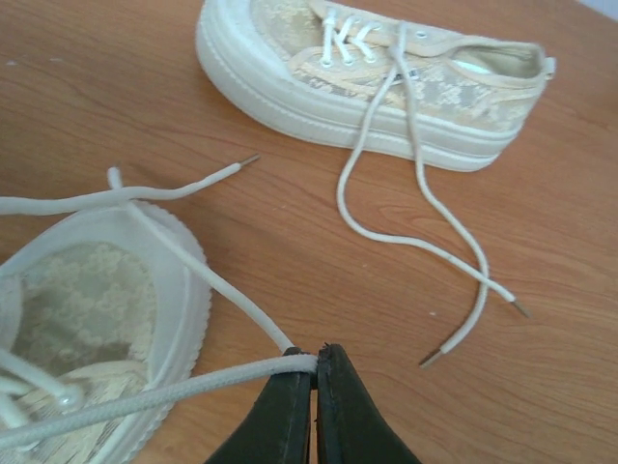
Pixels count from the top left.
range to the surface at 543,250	30.7 cm
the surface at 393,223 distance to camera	27.4 cm
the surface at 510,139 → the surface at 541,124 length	11.4 cm
